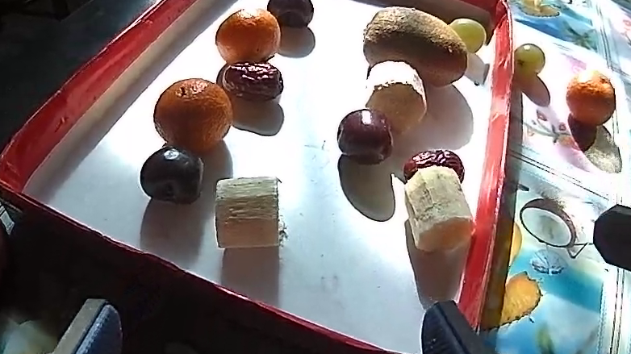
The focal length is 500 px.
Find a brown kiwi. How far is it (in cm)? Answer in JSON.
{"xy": [399, 35], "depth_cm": 25.9}
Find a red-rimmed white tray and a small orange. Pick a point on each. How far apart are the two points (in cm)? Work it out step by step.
Red-rimmed white tray: pixel (346, 275), depth ≈ 20.2 cm
Small orange: pixel (194, 111), depth ≈ 22.1 cm
Gap across the image ≈ 9.6 cm
Depth gap = 22.1 - 20.2 = 1.9 cm
Straight-line distance = sqrt(gap across the image^2 + depth gap^2) = sqrt(9.6^2 + 1.9^2) = 9.8 cm
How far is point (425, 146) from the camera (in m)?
0.254
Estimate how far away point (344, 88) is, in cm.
28.0
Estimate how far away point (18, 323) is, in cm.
18.0
